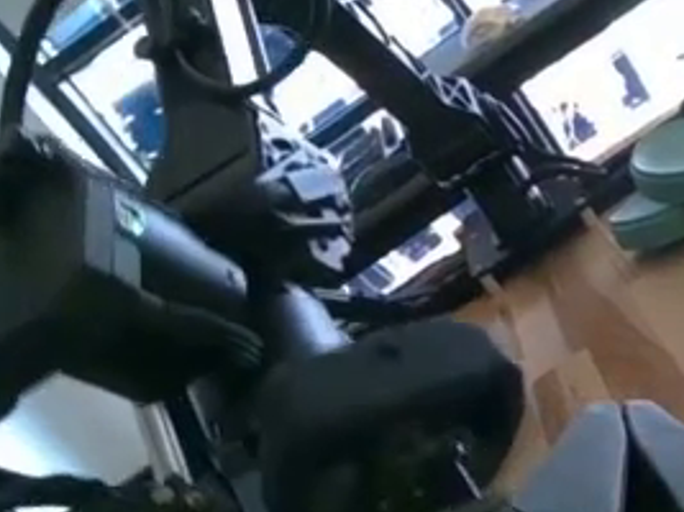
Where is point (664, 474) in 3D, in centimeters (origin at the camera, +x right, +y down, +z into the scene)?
(3.1, 2.2, 7.6)

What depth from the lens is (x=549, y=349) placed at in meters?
0.58

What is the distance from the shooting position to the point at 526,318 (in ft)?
2.13

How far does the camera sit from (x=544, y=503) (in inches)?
2.82

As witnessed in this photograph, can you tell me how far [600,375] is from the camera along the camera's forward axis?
494 millimetres

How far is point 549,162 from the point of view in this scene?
2.594ft

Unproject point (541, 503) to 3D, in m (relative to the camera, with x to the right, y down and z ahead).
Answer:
(0.018, 0.022, 0.072)

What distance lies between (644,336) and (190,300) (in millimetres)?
335

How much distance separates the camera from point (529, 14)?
1.08 meters

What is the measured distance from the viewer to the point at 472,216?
86.3 centimetres

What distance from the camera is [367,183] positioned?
3.589ft

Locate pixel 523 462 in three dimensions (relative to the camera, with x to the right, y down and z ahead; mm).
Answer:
(105, 121, 472)

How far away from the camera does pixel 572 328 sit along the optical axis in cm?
57.8
